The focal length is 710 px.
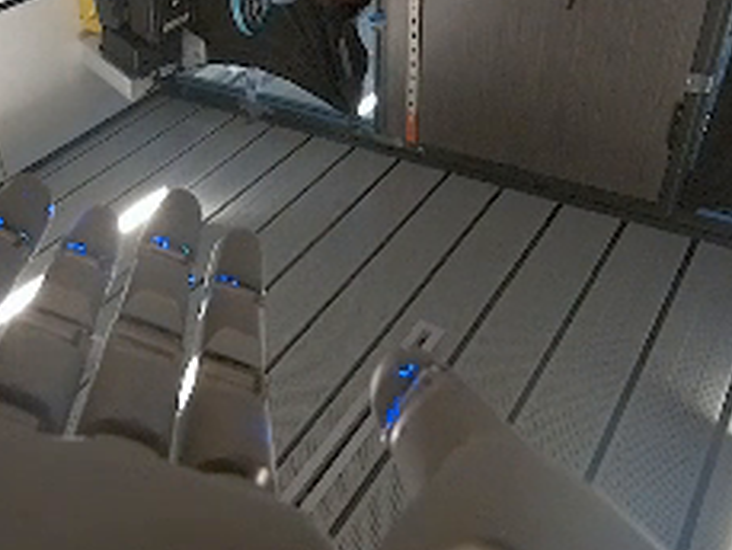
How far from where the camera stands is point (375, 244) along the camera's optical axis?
2.264m

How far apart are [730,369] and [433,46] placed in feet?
4.006

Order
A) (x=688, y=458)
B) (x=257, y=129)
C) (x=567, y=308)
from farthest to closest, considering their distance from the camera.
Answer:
(x=257, y=129) > (x=567, y=308) > (x=688, y=458)

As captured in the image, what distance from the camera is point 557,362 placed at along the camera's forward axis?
192.1cm

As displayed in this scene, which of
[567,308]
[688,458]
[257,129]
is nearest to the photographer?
[688,458]

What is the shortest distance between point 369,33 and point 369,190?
49.6 centimetres

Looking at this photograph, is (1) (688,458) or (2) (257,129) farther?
(2) (257,129)

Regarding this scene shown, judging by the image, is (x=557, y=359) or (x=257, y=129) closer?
(x=557, y=359)

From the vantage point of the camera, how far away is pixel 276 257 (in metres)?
2.205

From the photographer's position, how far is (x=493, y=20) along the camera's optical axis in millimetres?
2240

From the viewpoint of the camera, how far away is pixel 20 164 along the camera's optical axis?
249.8cm

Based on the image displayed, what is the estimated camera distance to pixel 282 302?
207.4cm

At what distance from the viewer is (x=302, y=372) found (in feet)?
6.139

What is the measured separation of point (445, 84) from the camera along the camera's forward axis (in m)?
2.429

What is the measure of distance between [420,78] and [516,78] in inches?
13.00

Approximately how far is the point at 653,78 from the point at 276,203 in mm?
1171

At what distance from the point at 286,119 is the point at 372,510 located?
63.91 inches

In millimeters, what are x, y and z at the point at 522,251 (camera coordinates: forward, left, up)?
(2244, -453, 69)

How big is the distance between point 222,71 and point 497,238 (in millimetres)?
1318

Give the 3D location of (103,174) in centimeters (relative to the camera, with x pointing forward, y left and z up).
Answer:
(253.9, 99.4, 35.1)

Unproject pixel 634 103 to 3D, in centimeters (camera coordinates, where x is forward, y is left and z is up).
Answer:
(217.9, -74.8, 45.6)

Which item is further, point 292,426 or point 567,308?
point 567,308

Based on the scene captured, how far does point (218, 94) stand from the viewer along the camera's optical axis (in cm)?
288.2
